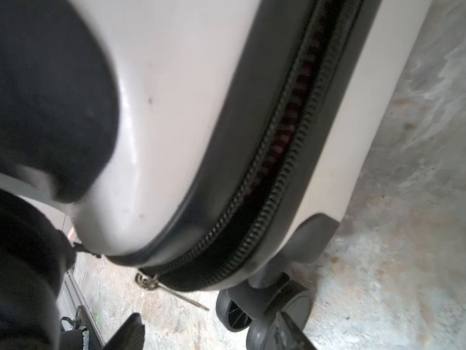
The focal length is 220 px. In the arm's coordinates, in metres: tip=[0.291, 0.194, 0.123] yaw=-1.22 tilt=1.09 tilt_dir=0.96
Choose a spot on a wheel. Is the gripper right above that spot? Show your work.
Wheel: at (233, 317)
Going straight down, the gripper lands at: (294, 309)
Offset right in the image ≈ -0.046 m
Offset up in the image ≈ -0.008 m
Image right, in the arm's axes = (cos(yaw), sin(yaw)) = (cos(-1.22), sin(-1.22)) = (0.344, -0.939)
Image up, in the arm's axes = (-sin(yaw), cos(yaw)) = (0.939, 0.344)
Move = offset right × image right + offset up × image up = -0.046 × (0.344, -0.939) + (-0.008) × (0.939, 0.344) = (-0.023, 0.040) m
New position = tip + move = (0.291, 0.194) + (-0.023, 0.040) = (0.268, 0.234) m
Length of the move = √((-0.023)² + 0.040²) = 0.046 m
Lined up (within 0.02 m)? 0.046 ≥ 0.02, so no
